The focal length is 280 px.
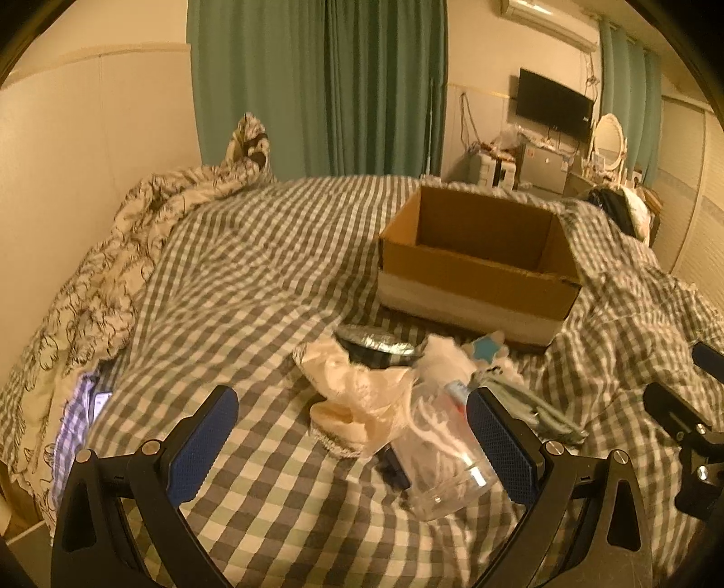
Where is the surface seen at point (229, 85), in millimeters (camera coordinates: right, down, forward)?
(-474, -872, 741)

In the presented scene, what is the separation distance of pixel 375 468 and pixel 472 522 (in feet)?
0.303

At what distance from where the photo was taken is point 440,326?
0.309 meters

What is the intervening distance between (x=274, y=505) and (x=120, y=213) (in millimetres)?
546

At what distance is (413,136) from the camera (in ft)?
6.346

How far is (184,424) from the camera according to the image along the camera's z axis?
0.235 feet

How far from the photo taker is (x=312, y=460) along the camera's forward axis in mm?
141

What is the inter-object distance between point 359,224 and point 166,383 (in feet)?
1.343

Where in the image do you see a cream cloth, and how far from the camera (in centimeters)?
[357, 402], 15.3 centimeters

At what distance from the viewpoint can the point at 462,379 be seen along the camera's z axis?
0.737ft

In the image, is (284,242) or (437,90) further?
(437,90)

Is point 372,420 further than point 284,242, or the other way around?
point 284,242

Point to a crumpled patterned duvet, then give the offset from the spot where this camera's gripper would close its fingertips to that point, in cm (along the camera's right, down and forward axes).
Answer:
[113, 271], offset (-39.1, -9.8, 20.1)

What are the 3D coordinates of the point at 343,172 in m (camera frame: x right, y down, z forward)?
(-0.064, -1.177, 2.194)

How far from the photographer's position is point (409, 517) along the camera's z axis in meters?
0.135

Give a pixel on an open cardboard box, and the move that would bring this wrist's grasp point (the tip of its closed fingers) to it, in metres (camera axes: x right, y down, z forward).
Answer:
[475,271], offset (0.117, -0.071, 0.110)

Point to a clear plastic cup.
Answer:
(444,461)

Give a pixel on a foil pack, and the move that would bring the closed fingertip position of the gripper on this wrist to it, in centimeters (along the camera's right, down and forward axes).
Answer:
(375, 343), offset (2.1, -0.6, 10.5)

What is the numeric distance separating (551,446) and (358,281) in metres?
0.333

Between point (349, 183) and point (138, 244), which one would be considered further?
point (349, 183)

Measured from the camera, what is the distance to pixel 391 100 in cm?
175.4

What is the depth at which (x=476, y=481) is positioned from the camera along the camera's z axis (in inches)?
5.42
